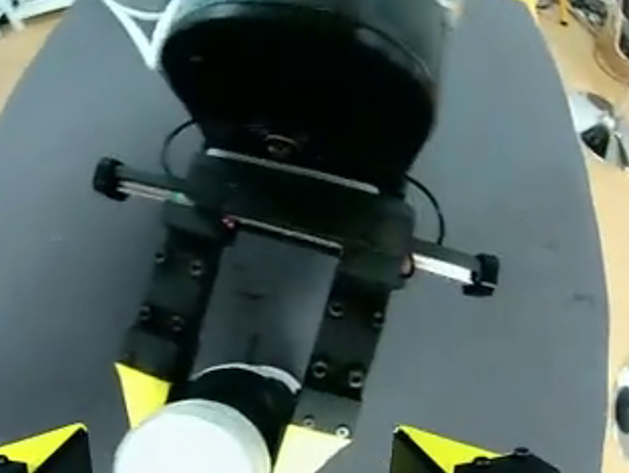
[request] Depth comparison between the spot at [3, 17] and the spot at [7, 339]: which is farther?
[reply] The spot at [3, 17]
[request] Depth comparison between the spot at [187, 443] and the spot at [19, 232]: which is farther?
[reply] The spot at [19, 232]
[request] Depth comparison between the spot at [167, 212] and the spot at [543, 278]: which is farther?
[reply] The spot at [543, 278]
[request] What's the camera depth reading for the spot at [455, 288]?
[reply] 31.3 cm
[request] If you measured straight from the spot at [19, 232] to the spot at [3, 17] with a ruler, what would you get?
[reply] 248.6 cm
[request] How far is the spot at [167, 212] away from the spot at [187, 443]?
[reply] 7.8 cm
